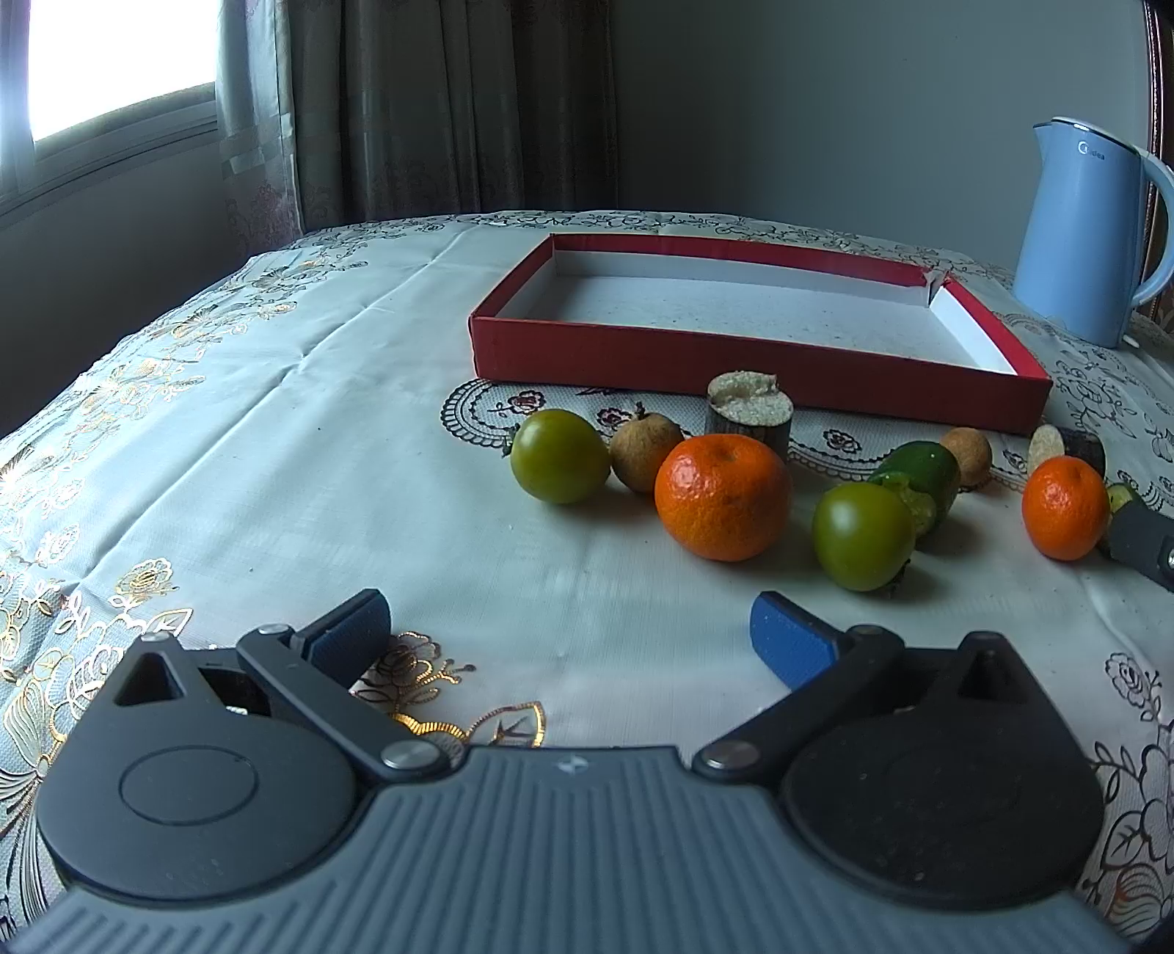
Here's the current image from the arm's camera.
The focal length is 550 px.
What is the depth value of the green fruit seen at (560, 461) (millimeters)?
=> 184 mm.
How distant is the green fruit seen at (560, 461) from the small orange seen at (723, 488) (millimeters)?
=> 56 mm.
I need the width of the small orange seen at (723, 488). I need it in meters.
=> 0.044 m.
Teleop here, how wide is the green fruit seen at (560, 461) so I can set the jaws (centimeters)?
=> 3.2 cm.
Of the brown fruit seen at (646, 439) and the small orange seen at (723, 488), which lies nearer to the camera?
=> The small orange.
